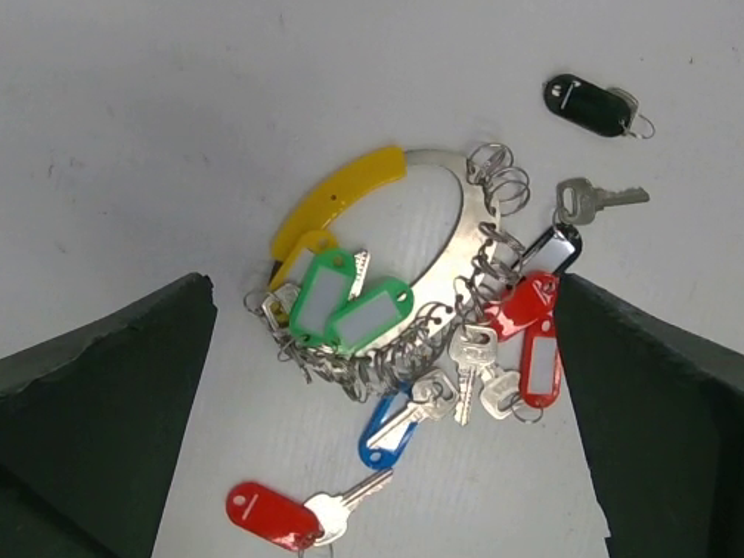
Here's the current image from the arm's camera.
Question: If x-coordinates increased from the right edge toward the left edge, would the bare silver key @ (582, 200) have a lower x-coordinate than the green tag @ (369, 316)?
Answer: Yes.

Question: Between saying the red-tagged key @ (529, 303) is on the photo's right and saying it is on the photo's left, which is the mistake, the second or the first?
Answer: The second.

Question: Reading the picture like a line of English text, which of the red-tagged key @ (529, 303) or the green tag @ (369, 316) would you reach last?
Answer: The red-tagged key.

